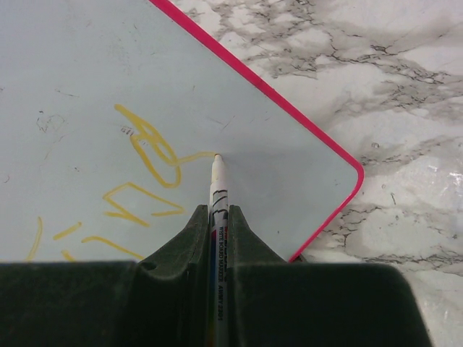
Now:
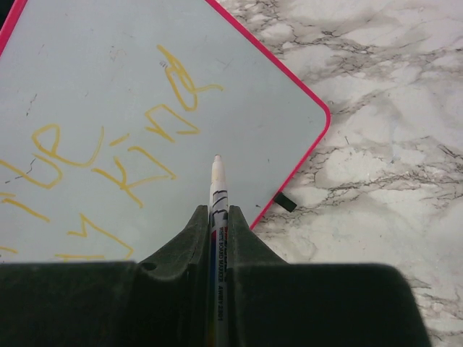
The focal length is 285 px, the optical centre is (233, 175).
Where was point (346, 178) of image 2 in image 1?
[388, 249]
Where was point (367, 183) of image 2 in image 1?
[416, 260]
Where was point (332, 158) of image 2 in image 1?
[371, 220]
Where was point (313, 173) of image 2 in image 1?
[344, 236]
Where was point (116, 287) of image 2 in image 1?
on the gripper
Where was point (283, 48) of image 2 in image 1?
[317, 63]
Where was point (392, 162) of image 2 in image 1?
[455, 237]
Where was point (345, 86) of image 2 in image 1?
[398, 125]
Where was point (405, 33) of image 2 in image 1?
out of view
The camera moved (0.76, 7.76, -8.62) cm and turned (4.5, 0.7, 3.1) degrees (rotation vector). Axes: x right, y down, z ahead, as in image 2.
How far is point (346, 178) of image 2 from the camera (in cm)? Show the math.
In image 1: (388, 249)
Lens distortion: small
Corrected for the turn = (388, 249) rotated by (-4.5, -0.7, -3.1) degrees = (391, 264)
Shift in y = 264 - 178 = 86 px
Pixels from centre = 264 - 175 = 89 px
Depth = (focal length * move down - pixels from centre * move ahead) / shift = (285 * 7.76 - 89 * (-8.62)) / 86 = (2211.6 - (-767.18)) / 86 = 2978.78 / 86 = 34.6 cm
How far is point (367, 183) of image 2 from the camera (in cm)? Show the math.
In image 1: (416, 260)
Lens distortion: small
Corrected for the turn = (416, 260) rotated by (-4.5, -0.7, -3.1) degrees = (421, 274)
Shift in y = 274 - 183 = 91 px
Pixels from centre = 274 - 175 = 99 px
Depth = (focal length * move down - pixels from centre * move ahead) / shift = (285 * 7.76 - 99 * (-8.62)) / 91 = (2211.6 - (-853.38)) / 91 = 3064.98 / 91 = 33.7 cm
